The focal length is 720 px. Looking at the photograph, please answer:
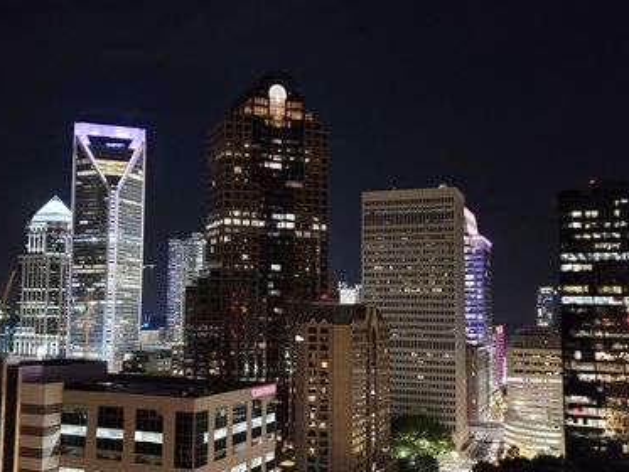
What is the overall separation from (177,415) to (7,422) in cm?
1538

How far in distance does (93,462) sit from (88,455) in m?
0.72

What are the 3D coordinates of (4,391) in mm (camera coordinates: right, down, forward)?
(-26843, 13541, 60397)

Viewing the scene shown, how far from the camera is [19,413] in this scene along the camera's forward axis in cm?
6022

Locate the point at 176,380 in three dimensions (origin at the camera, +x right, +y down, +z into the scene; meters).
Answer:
(-14.15, 14.78, 73.03)

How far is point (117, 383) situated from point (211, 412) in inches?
587

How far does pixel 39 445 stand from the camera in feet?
195

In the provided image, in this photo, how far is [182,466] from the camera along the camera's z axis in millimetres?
57986

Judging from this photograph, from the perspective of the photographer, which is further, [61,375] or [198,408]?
[61,375]

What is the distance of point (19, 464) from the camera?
59469mm

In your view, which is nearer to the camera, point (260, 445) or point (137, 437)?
point (137, 437)

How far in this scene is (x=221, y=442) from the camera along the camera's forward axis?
6248cm

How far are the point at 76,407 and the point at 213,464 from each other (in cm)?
1292

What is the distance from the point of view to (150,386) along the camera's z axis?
68.2 meters

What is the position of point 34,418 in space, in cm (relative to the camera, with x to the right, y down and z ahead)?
(-2397, 1572, 6002)

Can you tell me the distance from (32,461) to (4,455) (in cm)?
274

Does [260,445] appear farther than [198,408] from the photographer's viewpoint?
Yes

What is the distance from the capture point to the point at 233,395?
2548 inches

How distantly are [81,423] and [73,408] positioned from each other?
156 centimetres

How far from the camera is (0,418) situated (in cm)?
6010

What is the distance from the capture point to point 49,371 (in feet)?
219
